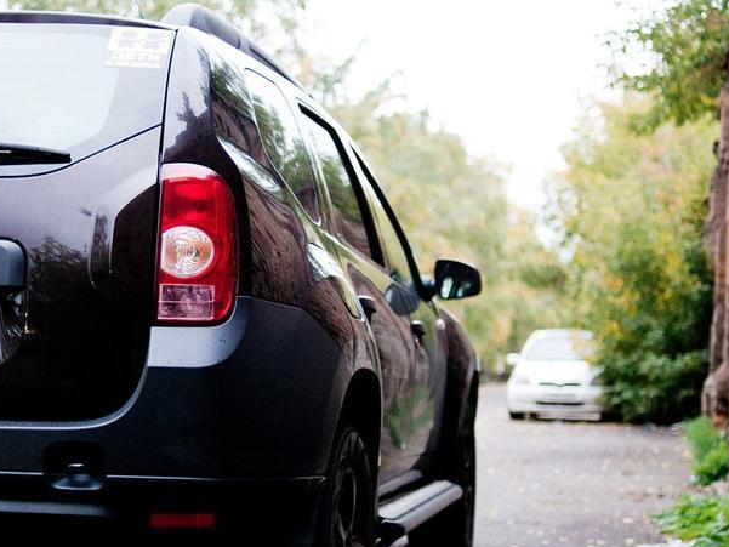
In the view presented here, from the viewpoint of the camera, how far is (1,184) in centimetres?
327

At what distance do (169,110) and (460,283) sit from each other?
293 cm

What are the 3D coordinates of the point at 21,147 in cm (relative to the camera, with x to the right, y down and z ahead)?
(-84, -31, 332)

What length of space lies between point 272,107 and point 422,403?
177cm

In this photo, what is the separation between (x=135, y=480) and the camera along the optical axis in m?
3.12

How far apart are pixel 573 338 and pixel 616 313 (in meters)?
1.45

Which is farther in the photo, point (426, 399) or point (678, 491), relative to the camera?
point (678, 491)

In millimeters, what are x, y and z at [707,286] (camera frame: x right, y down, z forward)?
(4853, 199, 20344)

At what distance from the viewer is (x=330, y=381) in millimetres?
3680

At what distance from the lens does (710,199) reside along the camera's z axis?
1806 centimetres

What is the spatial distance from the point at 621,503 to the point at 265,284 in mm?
7172

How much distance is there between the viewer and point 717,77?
14.6 m

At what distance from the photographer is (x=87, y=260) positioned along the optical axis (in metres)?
3.20

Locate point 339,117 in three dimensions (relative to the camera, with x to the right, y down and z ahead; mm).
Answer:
(-666, -3978, 35452)

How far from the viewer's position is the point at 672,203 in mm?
20776

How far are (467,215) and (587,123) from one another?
14.2 m

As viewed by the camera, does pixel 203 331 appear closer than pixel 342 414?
Yes

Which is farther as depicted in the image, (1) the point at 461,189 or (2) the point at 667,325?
(1) the point at 461,189

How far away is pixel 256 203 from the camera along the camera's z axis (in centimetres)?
345

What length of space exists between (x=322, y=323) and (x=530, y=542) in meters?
4.55

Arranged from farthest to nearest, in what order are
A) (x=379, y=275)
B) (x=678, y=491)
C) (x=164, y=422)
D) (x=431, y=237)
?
(x=431, y=237) > (x=678, y=491) > (x=379, y=275) > (x=164, y=422)

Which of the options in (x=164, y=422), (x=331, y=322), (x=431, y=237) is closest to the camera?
(x=164, y=422)

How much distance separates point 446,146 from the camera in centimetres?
5565
